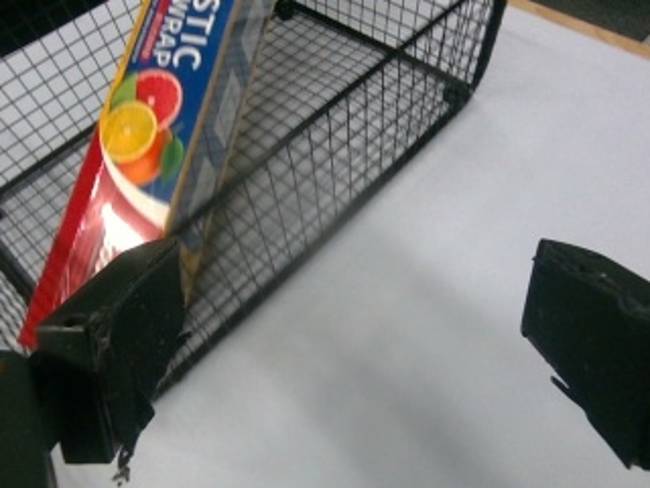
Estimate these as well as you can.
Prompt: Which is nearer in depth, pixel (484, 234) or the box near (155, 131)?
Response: The box near (155, 131)

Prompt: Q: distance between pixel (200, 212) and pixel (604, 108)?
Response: 30 cm

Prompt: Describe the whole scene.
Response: A black wire mesh basket sits on a white surface, with a colourful plastic wrap box decorated with citrus fruit leaning inside it. Two dark gripper jaws reach in from the left and right edges, with open white surface between them. A strip of tan edging and a dark area show at the top right.

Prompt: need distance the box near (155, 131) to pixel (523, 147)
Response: 24 cm

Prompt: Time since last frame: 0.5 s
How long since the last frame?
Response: 0.5 s

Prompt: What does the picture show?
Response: A gripper's two dark jaws are over a white surface, beside a black wire mesh basket holding a box of plastic wrap.

